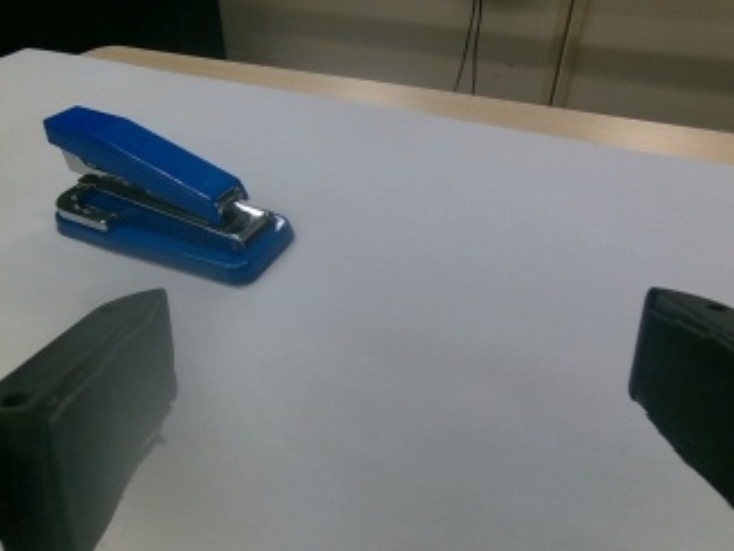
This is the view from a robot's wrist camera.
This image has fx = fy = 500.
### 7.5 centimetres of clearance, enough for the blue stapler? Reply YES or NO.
YES

